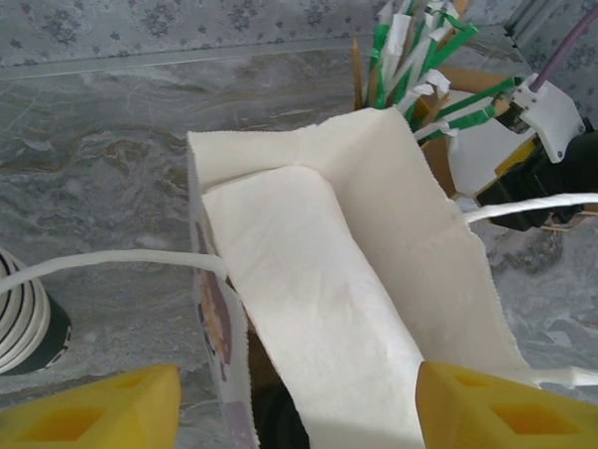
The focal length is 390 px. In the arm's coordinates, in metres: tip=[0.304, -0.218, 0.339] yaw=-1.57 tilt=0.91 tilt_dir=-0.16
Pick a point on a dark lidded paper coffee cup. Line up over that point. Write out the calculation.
Dark lidded paper coffee cup: pixel (282, 439)
Going straight down, the gripper lands at: (229, 416)
Error right in the image ~ 0.031 m
Error up in the image ~ -0.017 m
Image right, in the arm's axes = (cos(yaw), sin(yaw)) = (cos(-1.57), sin(-1.57)) = (0.001, -1.000)
Image up, in the arm's axes = (-sin(yaw), cos(yaw)) = (1.000, 0.001)
Move = error right * image right + error up * image up = 0.031 * (0.001, -1.000) + (-0.017) * (1.000, 0.001) = (-0.017, -0.031) m
New position = tip + move = (0.304, -0.218) + (-0.017, -0.031) = (0.287, -0.249) m
Distance to move = sqrt((-0.017)**2 + (-0.031)**2) = 0.035 m
Lined up before the move (within 0.02 m)? 0.035 >= 0.02, so no
